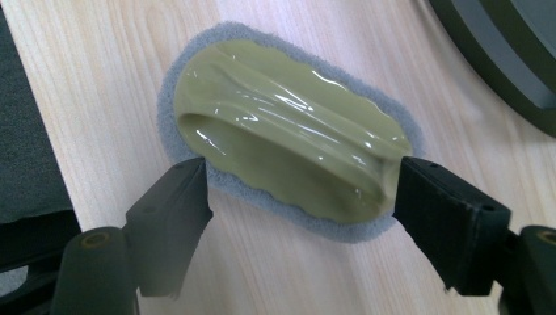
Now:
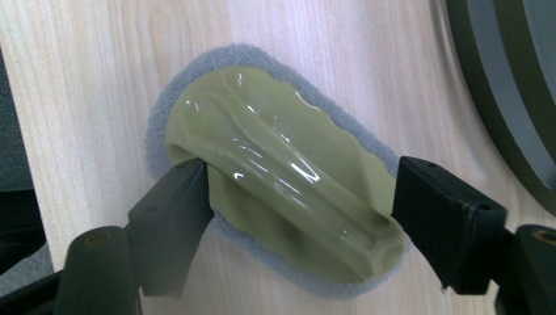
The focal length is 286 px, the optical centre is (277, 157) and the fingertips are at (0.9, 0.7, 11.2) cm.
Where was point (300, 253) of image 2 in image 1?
[320, 197]
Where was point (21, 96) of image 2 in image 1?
[44, 102]
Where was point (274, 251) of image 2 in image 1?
[293, 203]
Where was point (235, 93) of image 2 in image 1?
[228, 57]
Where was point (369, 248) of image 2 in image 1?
[378, 170]
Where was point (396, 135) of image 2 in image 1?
[386, 83]
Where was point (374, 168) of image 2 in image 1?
[368, 109]
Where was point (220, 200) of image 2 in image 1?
[233, 163]
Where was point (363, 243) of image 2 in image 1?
[373, 166]
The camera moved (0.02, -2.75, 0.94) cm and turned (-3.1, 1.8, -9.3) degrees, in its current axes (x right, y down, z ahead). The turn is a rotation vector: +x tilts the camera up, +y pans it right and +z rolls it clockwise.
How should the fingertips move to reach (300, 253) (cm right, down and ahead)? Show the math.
In image 1: (320, 197)
Lens distortion: small
With the camera's turn undone = (320, 197) rotated by (3.1, -1.8, 9.3) degrees = (305, 187)
Shift in y = 187 − 253 = -66 px
Pixels from centre = 187 − 157 = 30 px
Depth = (focal length × move down − pixels from centre × move ahead) ÷ shift = (286 × (-2.75) − 30 × 0.94) ÷ (-66) = (-786.5 − 28.2) ÷ (-66) = -814.7 ÷ (-66) = 12.3 cm
Right of the camera = (x − centre x) × depth ÷ focal length = (300 − 277) × 12.3 ÷ 286 = 1.0 cm
Down from the camera = (y − centre y) × depth ÷ focal length = (253 − 157) × 12.3 ÷ 286 = 4.1 cm
Offset = (right, down, depth) − fingertips = (1.0, 4.1, 12.3) − (0.9, 0.7, 11.2) = (0.1, 3.4, 1.1) cm
Between the fingers? no
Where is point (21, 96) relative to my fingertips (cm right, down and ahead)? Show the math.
In image 1: (44, 102)
Lens distortion: small
With the camera's turn undone = (44, 102) rotated by (3.1, -1.8, 9.3) degrees = (39, 45)
Shift in y = 45 − 96 = -51 px
Pixels from centre = 45 − 157 = -112 px
Depth = (focal length × move down − pixels from centre × move ahead) ÷ shift = (286 × (-2.75) − (-112) × 0.94) ÷ (-51) = (-786.5 − (-105.28)) ÷ (-51) = -681.22 ÷ (-51) = 13.4 cm
Right of the camera = (x − centre x) × depth ÷ focal length = (21 − 277) × 13.4 ÷ 286 = -12.0 cm
Down from the camera = (y − centre y) × depth ÷ focal length = (96 − 157) × 13.4 ÷ 286 = -2.9 cm
Offset = (right, down, depth) − fingertips = (-12.0, -2.9, 13.4) − (0.9, 0.7, 11.2) = (-12.9, -3.6, 2.2) cm
Between the fingers? no
